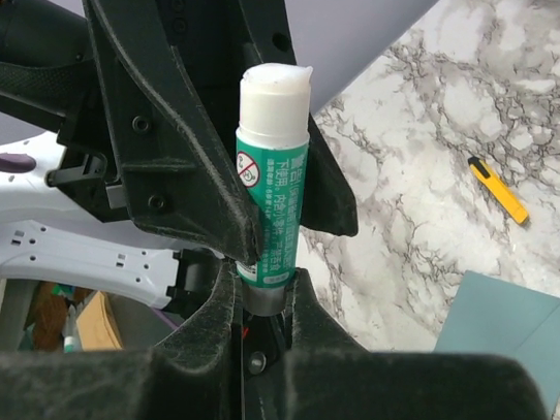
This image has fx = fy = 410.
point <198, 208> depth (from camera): 5 inches
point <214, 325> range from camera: 4 inches
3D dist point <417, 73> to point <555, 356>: 16 inches
